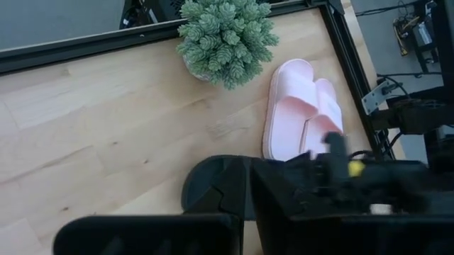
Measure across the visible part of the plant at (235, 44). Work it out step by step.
Actual span: about 14.3 cm
Edges: (179, 44), (276, 44)
Span in pixels = 276 - 179 = 97 px
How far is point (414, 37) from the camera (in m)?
3.234
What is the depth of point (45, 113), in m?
0.285
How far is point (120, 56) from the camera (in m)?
0.342
